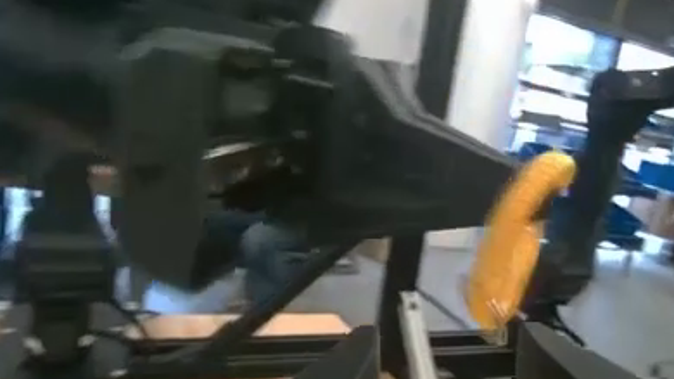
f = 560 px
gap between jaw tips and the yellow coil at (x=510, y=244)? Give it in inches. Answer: 2.7 inches
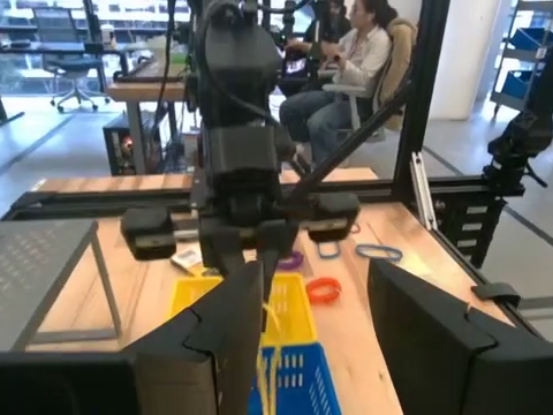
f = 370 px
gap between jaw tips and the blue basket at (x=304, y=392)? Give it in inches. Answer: 12.2 inches
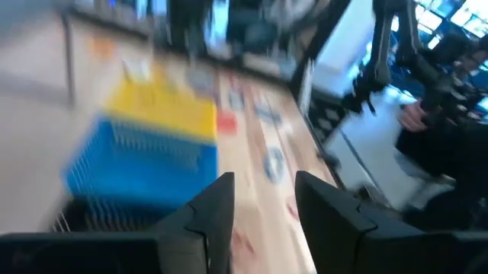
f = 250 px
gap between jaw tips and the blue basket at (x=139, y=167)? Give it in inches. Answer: 10.9 inches
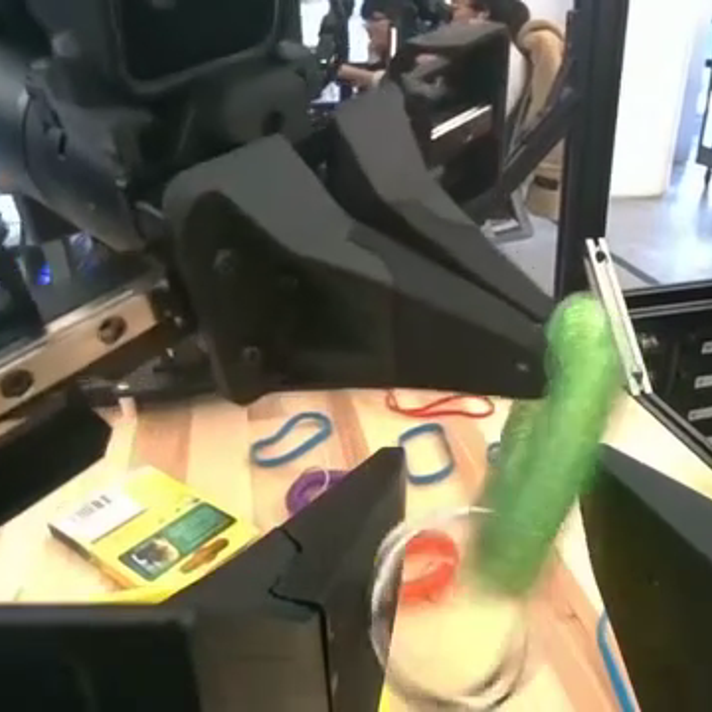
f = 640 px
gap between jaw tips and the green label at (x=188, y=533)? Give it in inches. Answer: 13.3 inches
